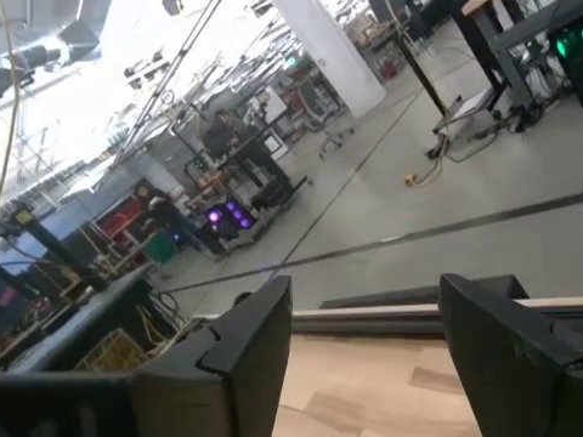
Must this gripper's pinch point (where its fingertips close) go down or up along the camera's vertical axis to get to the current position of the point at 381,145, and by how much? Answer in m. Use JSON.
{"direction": "up", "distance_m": 0.839}

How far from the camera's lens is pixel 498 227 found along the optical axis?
6.004 ft

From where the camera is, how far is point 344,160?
4.82 meters

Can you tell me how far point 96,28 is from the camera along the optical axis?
155.41 inches

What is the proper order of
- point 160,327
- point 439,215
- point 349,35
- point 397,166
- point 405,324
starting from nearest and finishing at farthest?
point 405,324 → point 160,327 → point 439,215 → point 397,166 → point 349,35

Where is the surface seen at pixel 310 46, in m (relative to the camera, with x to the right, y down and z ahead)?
(0.243, -2.129, 4.844)

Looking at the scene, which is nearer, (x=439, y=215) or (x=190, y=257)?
(x=439, y=215)

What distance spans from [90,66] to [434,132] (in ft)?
11.55

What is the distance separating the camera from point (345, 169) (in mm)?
4451

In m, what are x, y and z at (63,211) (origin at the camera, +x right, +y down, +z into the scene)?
(-2.445, -0.072, 4.445)

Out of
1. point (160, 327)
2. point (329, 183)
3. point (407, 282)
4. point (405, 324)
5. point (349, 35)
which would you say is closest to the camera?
point (405, 324)

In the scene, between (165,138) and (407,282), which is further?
(165,138)

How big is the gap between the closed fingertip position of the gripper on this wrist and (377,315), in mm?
343

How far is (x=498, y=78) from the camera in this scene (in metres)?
2.90

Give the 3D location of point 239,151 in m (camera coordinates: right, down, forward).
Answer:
(-0.594, -0.794, 4.695)

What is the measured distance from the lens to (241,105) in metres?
4.86

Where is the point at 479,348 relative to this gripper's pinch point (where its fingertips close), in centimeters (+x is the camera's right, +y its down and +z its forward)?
(2.1, 1.0, -2.5)

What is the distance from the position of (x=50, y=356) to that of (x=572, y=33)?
2643 millimetres

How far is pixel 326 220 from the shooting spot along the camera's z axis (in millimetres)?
3619

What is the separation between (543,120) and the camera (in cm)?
233.8

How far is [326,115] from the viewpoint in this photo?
5.23m

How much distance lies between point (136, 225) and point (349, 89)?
308.5 centimetres

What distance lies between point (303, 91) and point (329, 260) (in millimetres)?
2956

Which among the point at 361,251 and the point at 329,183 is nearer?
the point at 361,251

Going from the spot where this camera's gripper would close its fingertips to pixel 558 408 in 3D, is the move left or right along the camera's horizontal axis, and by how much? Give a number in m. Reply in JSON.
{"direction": "right", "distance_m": 0.022}

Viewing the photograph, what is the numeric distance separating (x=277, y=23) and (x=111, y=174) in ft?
8.74

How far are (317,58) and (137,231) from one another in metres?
3.01
